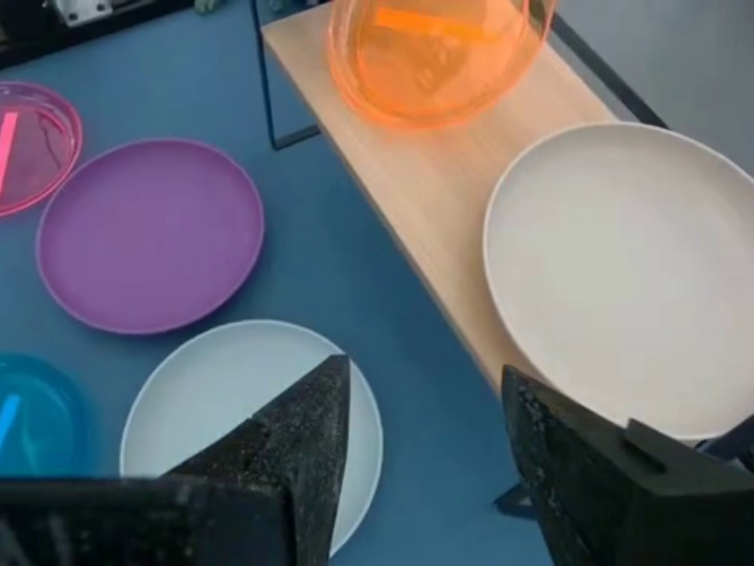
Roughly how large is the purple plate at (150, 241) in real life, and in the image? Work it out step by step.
Actual size ≈ 19.4 cm
Opposite edges: (42, 272), (259, 200)
Apparent size = √((259 − 42)² + (272 − 200)²) = 229 px
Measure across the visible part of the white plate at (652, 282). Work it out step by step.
Actual size ≈ 19.2 cm
Opposite edges: (550, 137), (746, 416)
Apparent size = √((746 − 550)² + (416 − 137)²) = 341 px
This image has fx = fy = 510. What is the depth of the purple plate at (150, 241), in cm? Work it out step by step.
Depth = focal length × actual size ÷ apparent size = 510 × 19.4 ÷ 229 = 43.2 cm
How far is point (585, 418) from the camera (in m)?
0.077
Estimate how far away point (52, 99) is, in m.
0.520
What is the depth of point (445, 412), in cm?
43.3
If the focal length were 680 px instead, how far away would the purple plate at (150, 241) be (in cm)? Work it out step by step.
Depth = focal length × actual size ÷ apparent size = 680 × 19.4 ÷ 229 = 57.6 cm
